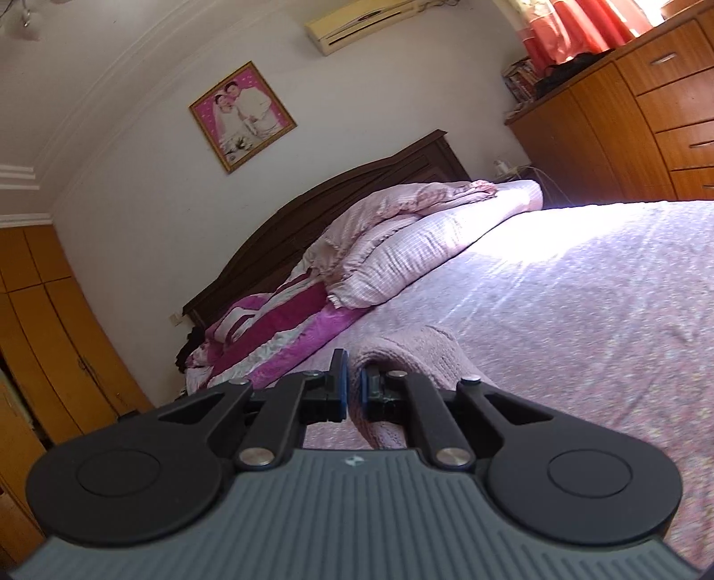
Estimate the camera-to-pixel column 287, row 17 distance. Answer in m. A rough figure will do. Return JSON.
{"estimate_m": 1.9}
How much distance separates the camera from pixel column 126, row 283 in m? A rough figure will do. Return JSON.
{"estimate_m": 2.2}
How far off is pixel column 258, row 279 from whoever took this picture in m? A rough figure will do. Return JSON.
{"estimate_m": 2.2}
